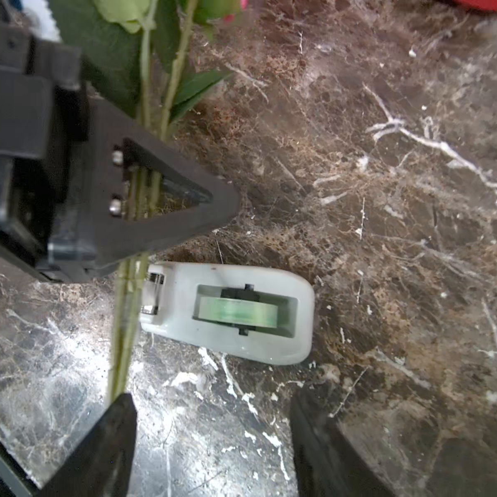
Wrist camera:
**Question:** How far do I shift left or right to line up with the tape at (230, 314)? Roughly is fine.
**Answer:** 0.01 m right.

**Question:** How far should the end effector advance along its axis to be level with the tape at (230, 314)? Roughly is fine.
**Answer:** 0.07 m.

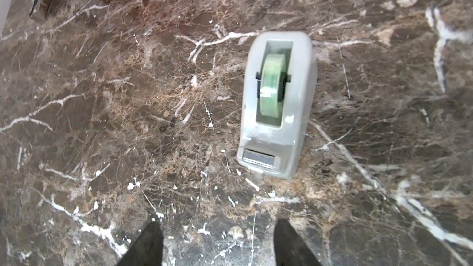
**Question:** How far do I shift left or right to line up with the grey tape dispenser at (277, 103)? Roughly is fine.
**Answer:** 0.05 m right.

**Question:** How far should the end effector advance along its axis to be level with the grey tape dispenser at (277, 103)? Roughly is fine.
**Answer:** 0.09 m.

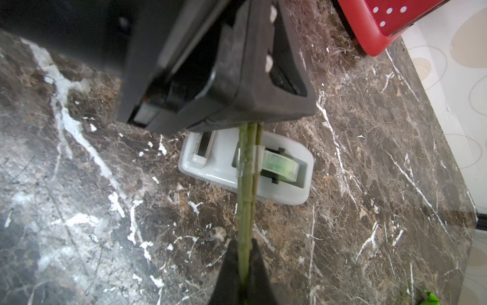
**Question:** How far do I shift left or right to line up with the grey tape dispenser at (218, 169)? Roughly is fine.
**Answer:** 0.02 m left.

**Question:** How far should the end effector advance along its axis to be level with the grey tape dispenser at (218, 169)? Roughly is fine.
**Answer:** 0.06 m.

